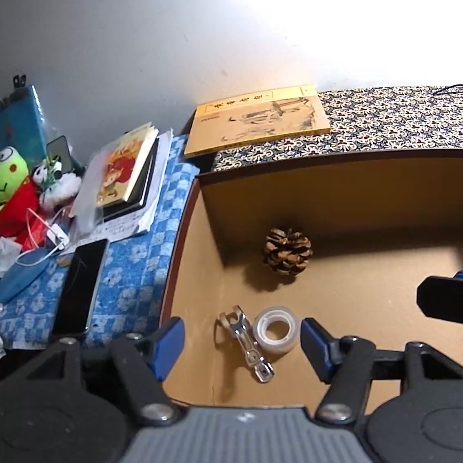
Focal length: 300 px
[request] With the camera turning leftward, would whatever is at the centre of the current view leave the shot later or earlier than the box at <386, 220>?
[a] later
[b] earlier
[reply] [a] later
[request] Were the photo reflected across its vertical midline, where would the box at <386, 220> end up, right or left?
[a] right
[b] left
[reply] [b] left
